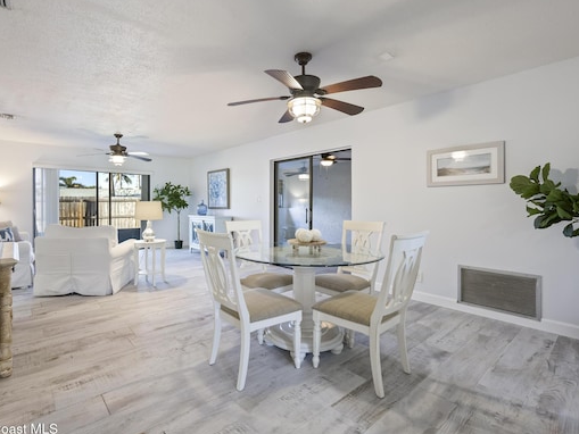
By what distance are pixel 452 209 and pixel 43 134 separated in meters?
6.46

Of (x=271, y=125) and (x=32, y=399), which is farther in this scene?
(x=271, y=125)

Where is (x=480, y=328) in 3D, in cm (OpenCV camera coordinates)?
(176, 104, 308)

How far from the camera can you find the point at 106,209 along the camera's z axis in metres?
6.99

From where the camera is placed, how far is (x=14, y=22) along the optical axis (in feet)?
6.51

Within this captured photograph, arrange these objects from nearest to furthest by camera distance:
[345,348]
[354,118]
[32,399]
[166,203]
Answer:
[32,399]
[345,348]
[354,118]
[166,203]

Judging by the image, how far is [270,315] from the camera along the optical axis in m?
2.06

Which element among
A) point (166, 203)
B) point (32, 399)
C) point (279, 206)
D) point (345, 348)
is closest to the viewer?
point (32, 399)

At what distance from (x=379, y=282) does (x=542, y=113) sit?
2526 millimetres

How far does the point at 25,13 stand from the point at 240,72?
5.24 ft

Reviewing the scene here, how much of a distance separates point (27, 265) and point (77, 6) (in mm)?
3703

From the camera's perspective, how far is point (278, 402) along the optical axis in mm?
1843

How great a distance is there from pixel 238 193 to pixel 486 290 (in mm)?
4713

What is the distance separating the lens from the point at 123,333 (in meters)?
2.70

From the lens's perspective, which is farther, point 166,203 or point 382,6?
point 166,203

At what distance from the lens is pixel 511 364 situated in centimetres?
241

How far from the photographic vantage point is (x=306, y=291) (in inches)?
101

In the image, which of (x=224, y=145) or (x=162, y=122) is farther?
(x=224, y=145)

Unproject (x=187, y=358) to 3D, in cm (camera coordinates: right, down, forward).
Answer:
(-77, 106, 231)

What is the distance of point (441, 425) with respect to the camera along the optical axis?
173 centimetres

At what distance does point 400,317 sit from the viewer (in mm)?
2182

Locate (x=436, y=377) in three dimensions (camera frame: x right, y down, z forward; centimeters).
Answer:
(96, 106, 217)

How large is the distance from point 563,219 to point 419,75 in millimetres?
1720
